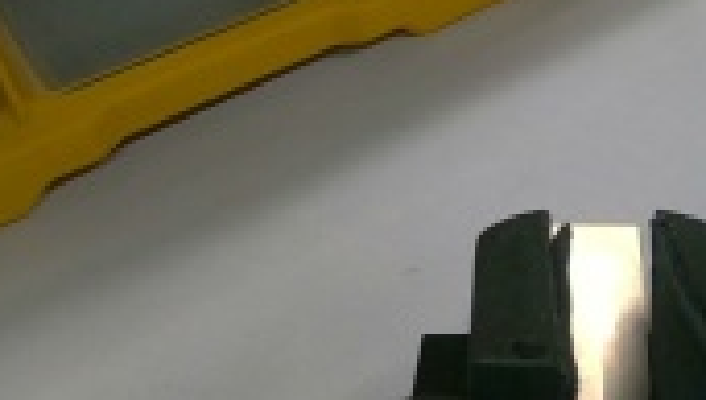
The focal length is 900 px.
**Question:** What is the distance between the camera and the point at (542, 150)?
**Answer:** Approximately 28.5cm.

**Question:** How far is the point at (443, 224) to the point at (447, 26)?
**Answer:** Approximately 9.5cm.

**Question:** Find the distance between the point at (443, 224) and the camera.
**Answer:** Approximately 26.7cm.

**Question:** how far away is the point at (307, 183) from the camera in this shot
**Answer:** Approximately 28.1cm.

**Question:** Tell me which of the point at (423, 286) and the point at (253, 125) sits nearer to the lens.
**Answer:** The point at (423, 286).

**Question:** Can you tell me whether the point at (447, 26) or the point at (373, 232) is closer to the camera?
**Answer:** The point at (373, 232).

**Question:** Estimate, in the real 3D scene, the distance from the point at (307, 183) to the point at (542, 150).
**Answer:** Approximately 7.5cm.

